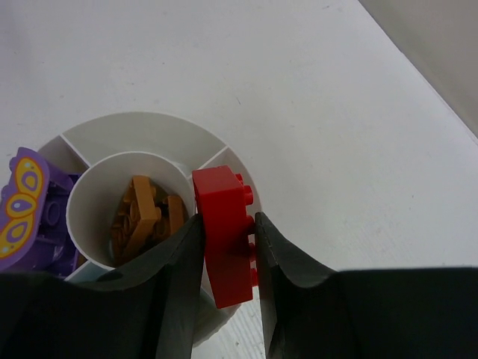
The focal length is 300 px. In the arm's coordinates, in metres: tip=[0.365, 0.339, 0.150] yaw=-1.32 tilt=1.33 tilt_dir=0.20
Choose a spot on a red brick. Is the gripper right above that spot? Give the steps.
Red brick: at (222, 198)
Spot straight below the gripper: (230, 219)
Gap right in the picture ≈ -0.008 m
Gap up in the picture ≈ 0.001 m
Picture right, in the arm's axes = (cos(yaw), sin(yaw)) = (cos(-1.32), sin(-1.32)) = (0.248, -0.969)
Picture up, in the arm's axes = (-sin(yaw), cos(yaw)) = (0.969, 0.248)
Move = gap right × picture right + gap up × picture up = -0.008 × (0.248, -0.969) + 0.001 × (0.969, 0.248) = (-0.001, 0.008) m
Goal = tip + move = (0.365, 0.339) + (-0.001, 0.008) = (0.364, 0.347) m
Length of the move = √((-0.001)² + 0.008²) = 0.008 m
Lined up (within 0.02 m)? 0.008 < 0.02, so yes
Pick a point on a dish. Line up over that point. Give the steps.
Dish: at (142, 120)
Spot straight below the gripper: (230, 219)
Gap right in the picture ≈ -0.056 m
Gap up in the picture ≈ 0.077 m
Picture right, in the arm's axes = (cos(yaw), sin(yaw)) = (cos(-1.32), sin(-1.32)) = (0.248, -0.969)
Picture up, in the arm's axes = (-sin(yaw), cos(yaw)) = (0.969, 0.248)
Move = gap right × picture right + gap up × picture up = -0.056 × (0.248, -0.969) + 0.077 × (0.969, 0.248) = (0.061, 0.073) m
Goal = tip + move = (0.365, 0.339) + (0.061, 0.073) = (0.426, 0.412) m
Length of the move = √(0.061² + 0.073²) = 0.095 m
Lined up already (within 0.02 m)? 0.095 ≥ 0.02, so no
